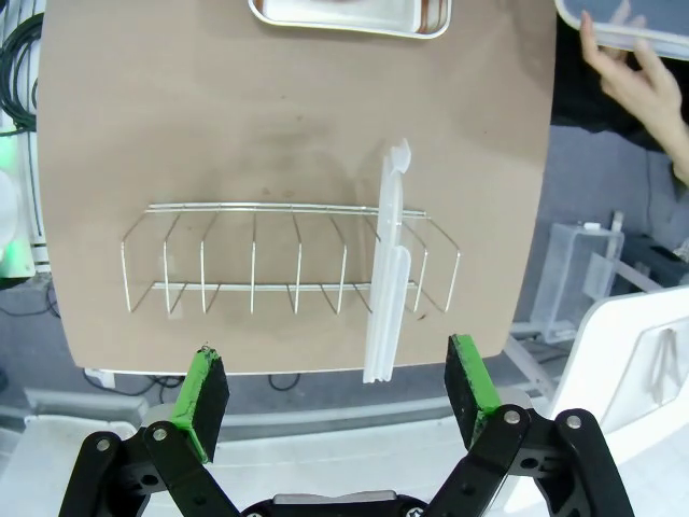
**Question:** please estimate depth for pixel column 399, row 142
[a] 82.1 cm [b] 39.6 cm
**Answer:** b

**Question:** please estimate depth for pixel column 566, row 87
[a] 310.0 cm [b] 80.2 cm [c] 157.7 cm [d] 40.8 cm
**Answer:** d

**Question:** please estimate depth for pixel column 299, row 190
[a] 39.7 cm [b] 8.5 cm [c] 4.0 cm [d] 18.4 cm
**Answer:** a

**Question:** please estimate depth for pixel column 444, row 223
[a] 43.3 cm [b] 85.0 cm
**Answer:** a

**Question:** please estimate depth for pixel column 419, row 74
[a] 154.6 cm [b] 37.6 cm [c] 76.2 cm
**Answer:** b

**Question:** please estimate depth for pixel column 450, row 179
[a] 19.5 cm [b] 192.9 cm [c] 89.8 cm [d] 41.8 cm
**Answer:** d

